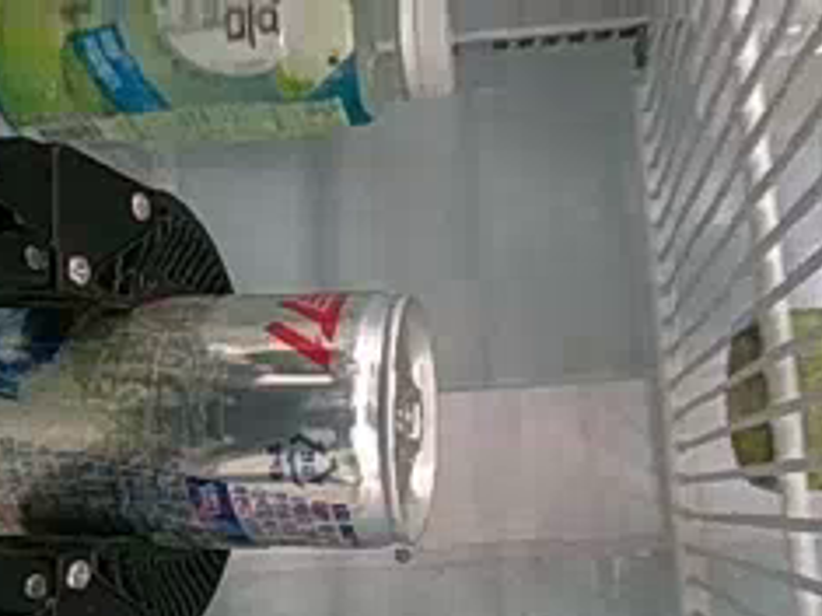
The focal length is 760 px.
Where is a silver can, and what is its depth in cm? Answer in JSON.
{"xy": [194, 421], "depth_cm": 13.8}
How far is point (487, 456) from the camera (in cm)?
41.5
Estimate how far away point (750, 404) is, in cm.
26.9
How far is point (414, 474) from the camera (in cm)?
14.7
